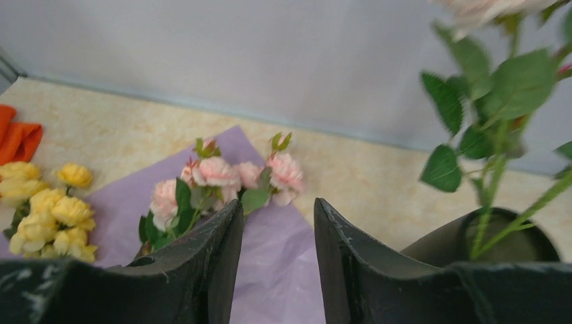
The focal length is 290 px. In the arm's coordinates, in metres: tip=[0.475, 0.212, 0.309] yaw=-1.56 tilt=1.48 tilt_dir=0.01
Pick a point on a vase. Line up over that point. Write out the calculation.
Vase: at (442, 249)
Spot straight below the gripper: (285, 303)
Gap right in the picture ≈ 0.131 m
Gap up in the picture ≈ 0.011 m
Picture right, in the arm's axes = (cos(yaw), sin(yaw)) = (cos(-1.56), sin(-1.56)) = (0.011, -1.000)
Picture up, in the arm's axes = (-sin(yaw), cos(yaw)) = (1.000, 0.011)
Move = gap right × picture right + gap up × picture up = 0.131 × (0.011, -1.000) + 0.011 × (1.000, 0.011) = (0.012, -0.131) m
Goal = tip + move = (0.475, 0.212) + (0.012, -0.131) = (0.487, 0.081) m
Distance to move = √(0.012² + (-0.131)²) = 0.132 m
Already lined up (within 0.02 m)? 0.132 ≥ 0.02, so no
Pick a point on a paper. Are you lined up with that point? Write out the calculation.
Paper: at (278, 288)
Spot straight below the gripper: (285, 303)
Gap right in the picture ≈ -0.010 m
Gap up in the picture ≈ 0.019 m
Picture right, in the arm's axes = (cos(yaw), sin(yaw)) = (cos(-1.56), sin(-1.56)) = (0.011, -1.000)
Picture up, in the arm's axes = (-sin(yaw), cos(yaw)) = (1.000, 0.011)
Move = gap right × picture right + gap up × picture up = -0.010 × (0.011, -1.000) + 0.019 × (1.000, 0.011) = (0.019, 0.010) m
Goal = tip + move = (0.475, 0.212) + (0.019, 0.010) = (0.494, 0.222) m
Distance to move = √(0.019² + 0.010²) = 0.021 m
Lined up (within 0.02 m)? 0.021 ≥ 0.02, so no
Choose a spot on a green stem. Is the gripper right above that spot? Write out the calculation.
Green stem: at (554, 189)
Spot straight below the gripper: (285, 303)
Gap right in the picture ≈ 0.188 m
Gap up in the picture ≈ 0.031 m
Picture right, in the arm's axes = (cos(yaw), sin(yaw)) = (cos(-1.56), sin(-1.56)) = (0.011, -1.000)
Picture up, in the arm's axes = (-sin(yaw), cos(yaw)) = (1.000, 0.011)
Move = gap right × picture right + gap up × picture up = 0.188 × (0.011, -1.000) + 0.031 × (1.000, 0.011) = (0.033, -0.188) m
Goal = tip + move = (0.475, 0.212) + (0.033, -0.188) = (0.508, 0.024) m
Distance to move = √(0.033² + (-0.188)²) = 0.191 m
Lined up (within 0.02 m)? 0.191 ≥ 0.02, so no
